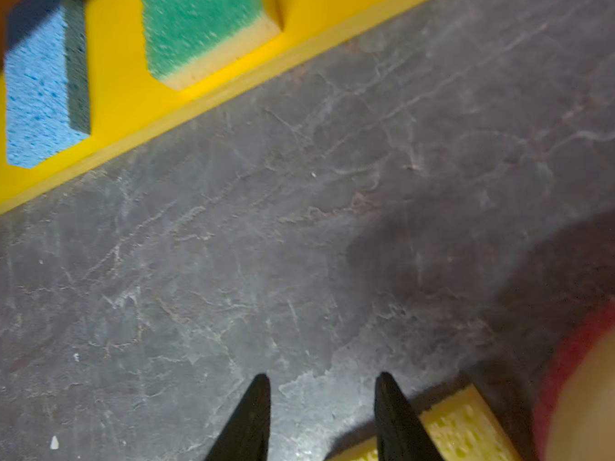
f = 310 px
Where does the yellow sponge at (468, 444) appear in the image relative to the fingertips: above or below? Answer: The yellow sponge at (468, 444) appears below the fingertips in the image.
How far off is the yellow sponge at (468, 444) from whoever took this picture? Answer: 102 millimetres from the camera.
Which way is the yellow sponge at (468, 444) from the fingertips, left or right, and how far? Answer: 51 millimetres right, roughly.
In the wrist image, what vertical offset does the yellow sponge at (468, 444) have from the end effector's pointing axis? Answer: The yellow sponge at (468, 444) is 21 millimetres down.
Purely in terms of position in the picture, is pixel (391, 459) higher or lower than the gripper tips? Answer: Pixel (391, 459) is lower in the picture.
